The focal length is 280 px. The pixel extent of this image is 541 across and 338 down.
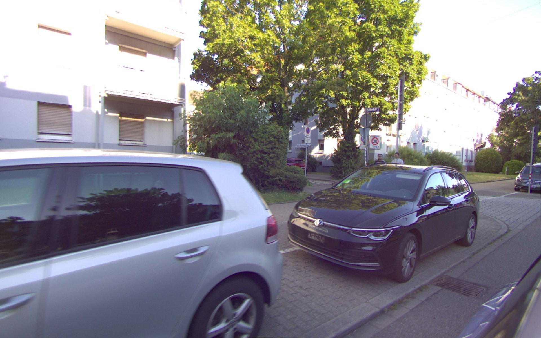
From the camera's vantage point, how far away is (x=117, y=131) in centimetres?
1203

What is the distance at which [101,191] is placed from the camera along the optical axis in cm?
164

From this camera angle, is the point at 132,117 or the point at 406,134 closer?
the point at 132,117

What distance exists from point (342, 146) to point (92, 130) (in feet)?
50.7

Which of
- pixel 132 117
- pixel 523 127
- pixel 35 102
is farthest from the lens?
pixel 523 127

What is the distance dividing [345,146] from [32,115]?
1752cm

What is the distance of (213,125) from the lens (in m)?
10.2

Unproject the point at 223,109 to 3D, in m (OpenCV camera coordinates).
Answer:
(-1.57, -1.97, 10.23)

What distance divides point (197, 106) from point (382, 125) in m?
19.3

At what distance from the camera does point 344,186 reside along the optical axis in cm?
496

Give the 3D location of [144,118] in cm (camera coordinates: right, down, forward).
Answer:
(-558, -207, 1275)

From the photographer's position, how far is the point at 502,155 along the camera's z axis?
39.8m

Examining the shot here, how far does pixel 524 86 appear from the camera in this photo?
21.9m

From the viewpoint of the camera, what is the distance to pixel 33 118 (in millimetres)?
10246

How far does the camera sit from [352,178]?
16.8 ft

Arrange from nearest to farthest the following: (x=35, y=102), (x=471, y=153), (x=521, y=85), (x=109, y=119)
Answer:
(x=35, y=102) → (x=109, y=119) → (x=521, y=85) → (x=471, y=153)

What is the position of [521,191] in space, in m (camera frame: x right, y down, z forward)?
(13.81, 1.34, 15.19)

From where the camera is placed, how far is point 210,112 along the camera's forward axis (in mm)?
9921

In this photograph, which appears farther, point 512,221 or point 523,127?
point 523,127

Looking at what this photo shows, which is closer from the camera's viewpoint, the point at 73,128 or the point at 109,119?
the point at 73,128

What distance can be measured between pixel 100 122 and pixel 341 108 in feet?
58.0

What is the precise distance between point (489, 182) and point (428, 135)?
41.7 ft

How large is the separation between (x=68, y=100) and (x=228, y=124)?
6410 millimetres
